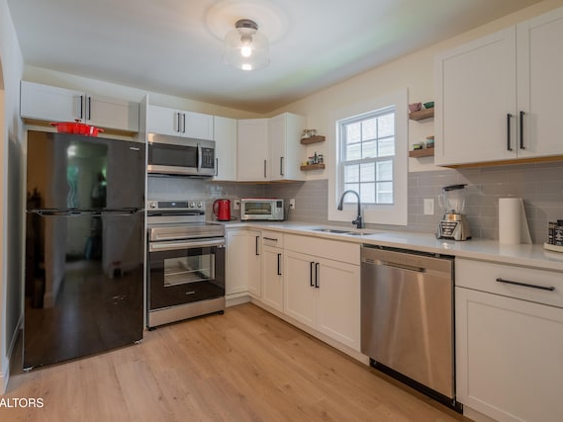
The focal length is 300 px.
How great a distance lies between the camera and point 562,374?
137 cm

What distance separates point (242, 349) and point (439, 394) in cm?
137

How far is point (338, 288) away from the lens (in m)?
2.34

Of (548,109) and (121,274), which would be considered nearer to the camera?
(548,109)

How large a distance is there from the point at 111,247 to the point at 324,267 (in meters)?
1.68

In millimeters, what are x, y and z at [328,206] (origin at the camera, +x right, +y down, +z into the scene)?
(513, -53, 3286)

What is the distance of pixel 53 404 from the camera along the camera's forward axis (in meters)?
1.71

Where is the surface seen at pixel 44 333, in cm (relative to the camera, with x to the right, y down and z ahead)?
(-166, 86, 205)

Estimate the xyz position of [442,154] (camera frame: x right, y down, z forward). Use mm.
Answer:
(1089, -381, 2070)

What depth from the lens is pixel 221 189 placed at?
3799mm

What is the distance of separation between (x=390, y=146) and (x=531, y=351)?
1820 millimetres

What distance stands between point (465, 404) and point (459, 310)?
510mm

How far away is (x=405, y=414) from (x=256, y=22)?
261 centimetres

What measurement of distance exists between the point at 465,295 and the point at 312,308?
123 cm

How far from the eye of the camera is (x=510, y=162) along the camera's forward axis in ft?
6.33

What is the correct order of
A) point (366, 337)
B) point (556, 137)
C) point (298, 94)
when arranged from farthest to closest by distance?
1. point (298, 94)
2. point (366, 337)
3. point (556, 137)

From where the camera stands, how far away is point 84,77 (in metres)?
2.95

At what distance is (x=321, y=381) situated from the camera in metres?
1.97

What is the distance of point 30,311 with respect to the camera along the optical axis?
200 cm

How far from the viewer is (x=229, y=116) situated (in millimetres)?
3995

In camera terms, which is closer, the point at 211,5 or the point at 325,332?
the point at 211,5

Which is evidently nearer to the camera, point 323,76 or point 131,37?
point 131,37

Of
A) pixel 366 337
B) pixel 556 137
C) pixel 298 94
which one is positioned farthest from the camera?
pixel 298 94
